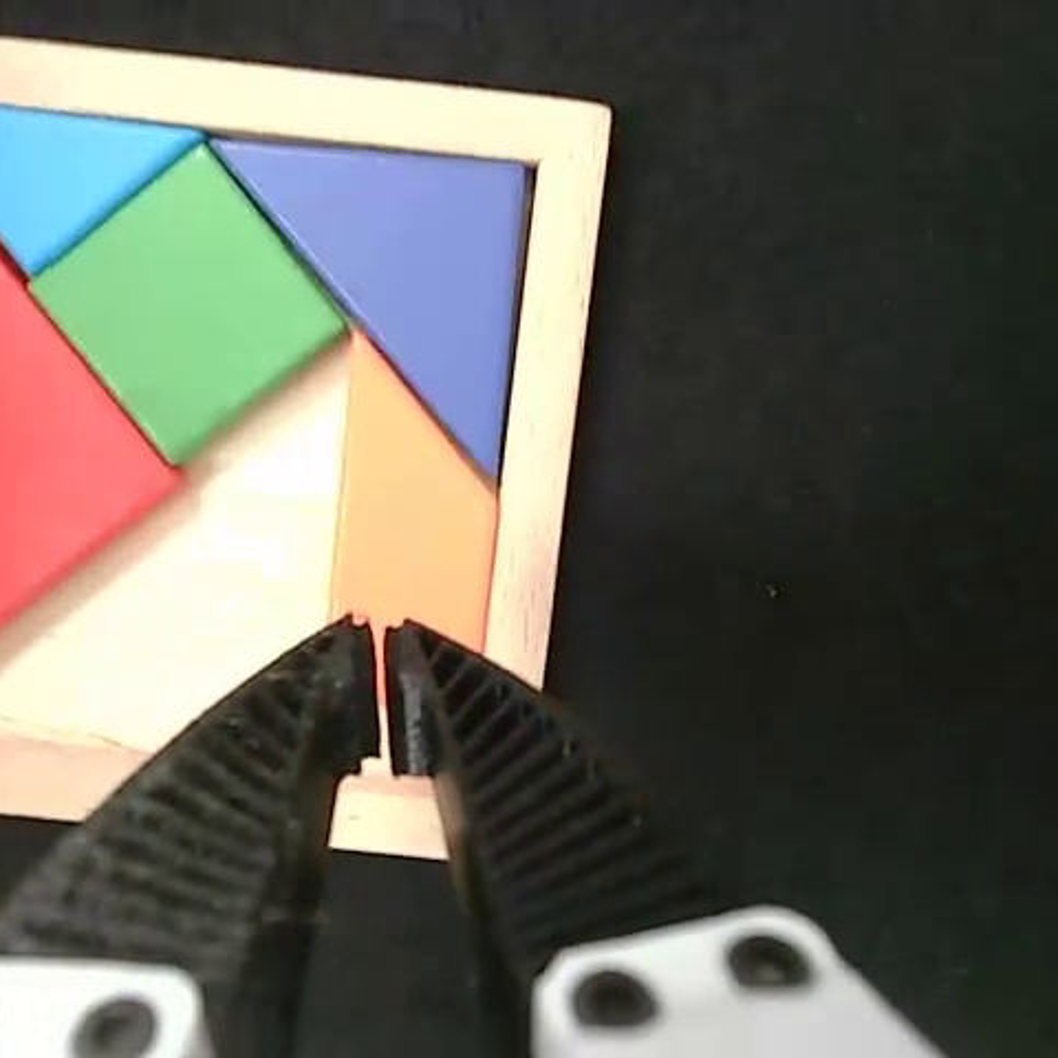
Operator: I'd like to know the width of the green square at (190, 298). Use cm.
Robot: 3.6 cm
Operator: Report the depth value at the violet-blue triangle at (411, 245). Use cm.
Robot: The depth is 15.7 cm.
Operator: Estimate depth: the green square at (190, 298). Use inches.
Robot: I'd say 6.2 in.
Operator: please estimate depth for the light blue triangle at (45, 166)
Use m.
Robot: Around 0.158 m.
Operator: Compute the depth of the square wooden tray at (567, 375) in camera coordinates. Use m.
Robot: The camera is 0.159 m from the square wooden tray at (567, 375).
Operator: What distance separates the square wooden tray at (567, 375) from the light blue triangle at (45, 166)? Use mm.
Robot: That's roughly 88 mm.
